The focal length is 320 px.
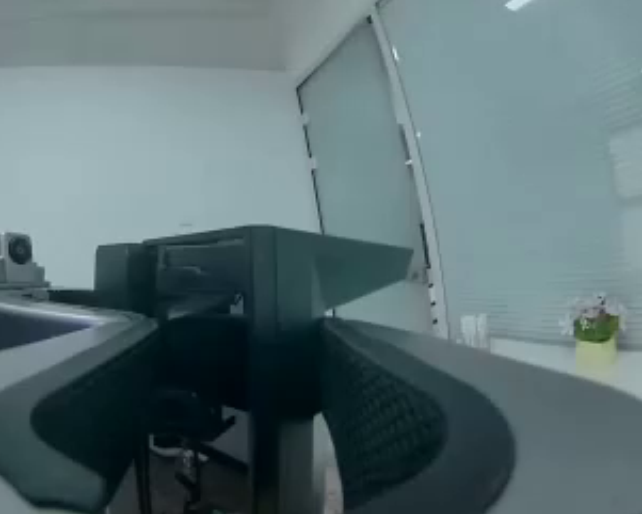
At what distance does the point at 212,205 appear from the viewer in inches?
78.94

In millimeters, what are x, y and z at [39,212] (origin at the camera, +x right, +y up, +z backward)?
(-1719, 167, -1517)

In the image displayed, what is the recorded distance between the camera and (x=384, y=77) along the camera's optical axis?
1513 mm

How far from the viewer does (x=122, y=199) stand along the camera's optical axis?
1.75 metres

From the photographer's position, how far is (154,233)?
1849 mm

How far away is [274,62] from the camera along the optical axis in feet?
7.22

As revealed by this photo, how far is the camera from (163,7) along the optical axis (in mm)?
1744

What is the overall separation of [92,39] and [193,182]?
1.36 meters

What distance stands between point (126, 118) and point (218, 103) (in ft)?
2.19

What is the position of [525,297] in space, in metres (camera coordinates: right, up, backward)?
(0.764, -0.183, -1.209)

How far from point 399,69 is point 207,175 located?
53.06 inches

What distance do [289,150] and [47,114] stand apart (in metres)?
1.75

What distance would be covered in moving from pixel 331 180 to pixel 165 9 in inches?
73.19

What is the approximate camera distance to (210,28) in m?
1.95

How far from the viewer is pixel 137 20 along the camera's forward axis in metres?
1.68

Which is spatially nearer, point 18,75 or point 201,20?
point 18,75

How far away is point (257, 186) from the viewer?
2.14 m

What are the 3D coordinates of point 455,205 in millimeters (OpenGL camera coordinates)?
(576, 194, -1379)

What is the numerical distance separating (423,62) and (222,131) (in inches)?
54.24

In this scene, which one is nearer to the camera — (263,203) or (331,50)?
(331,50)

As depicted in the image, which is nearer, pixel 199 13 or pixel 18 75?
pixel 18 75
